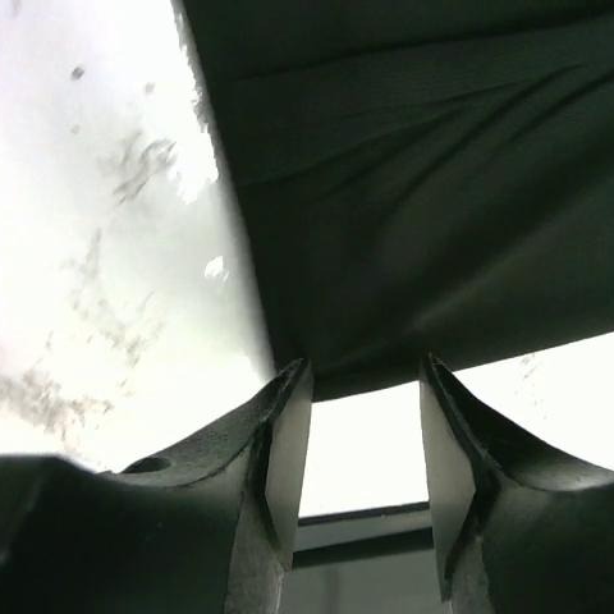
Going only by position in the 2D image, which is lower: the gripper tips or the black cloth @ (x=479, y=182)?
The gripper tips
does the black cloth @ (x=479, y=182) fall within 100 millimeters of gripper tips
Yes
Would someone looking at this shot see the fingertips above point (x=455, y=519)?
Yes
